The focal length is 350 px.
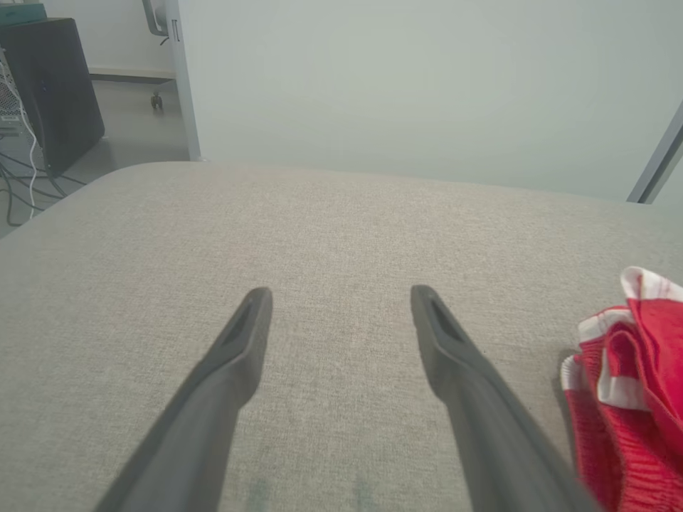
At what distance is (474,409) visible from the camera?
6.5 centimetres

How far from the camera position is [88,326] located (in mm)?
224

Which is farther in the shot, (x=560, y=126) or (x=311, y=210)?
(x=560, y=126)

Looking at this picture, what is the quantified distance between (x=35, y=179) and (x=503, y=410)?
1554 millimetres

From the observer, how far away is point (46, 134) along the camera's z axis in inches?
45.23

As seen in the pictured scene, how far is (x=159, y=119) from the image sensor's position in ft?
6.442

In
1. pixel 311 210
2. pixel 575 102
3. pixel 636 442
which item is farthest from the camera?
pixel 575 102

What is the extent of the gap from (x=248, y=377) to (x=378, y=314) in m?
0.169

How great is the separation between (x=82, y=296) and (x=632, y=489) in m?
0.330

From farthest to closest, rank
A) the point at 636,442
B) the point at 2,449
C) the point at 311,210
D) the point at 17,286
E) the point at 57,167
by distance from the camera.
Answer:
the point at 57,167
the point at 311,210
the point at 17,286
the point at 2,449
the point at 636,442

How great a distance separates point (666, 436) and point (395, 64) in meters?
0.676

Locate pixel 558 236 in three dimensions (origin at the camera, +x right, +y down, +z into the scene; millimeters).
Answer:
(214, -19, 339)

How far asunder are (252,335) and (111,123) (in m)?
2.301

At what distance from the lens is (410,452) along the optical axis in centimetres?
17.1

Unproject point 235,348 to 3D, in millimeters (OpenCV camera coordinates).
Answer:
(-24, 21, 79)

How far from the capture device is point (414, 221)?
34.8 cm

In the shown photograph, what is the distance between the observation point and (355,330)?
0.228 metres

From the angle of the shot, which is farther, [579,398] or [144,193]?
[144,193]

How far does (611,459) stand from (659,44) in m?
0.777

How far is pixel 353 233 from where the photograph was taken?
32.2 centimetres

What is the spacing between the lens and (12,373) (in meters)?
0.197

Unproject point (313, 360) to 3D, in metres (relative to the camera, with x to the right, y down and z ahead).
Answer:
(-0.017, 0.063, 0.209)
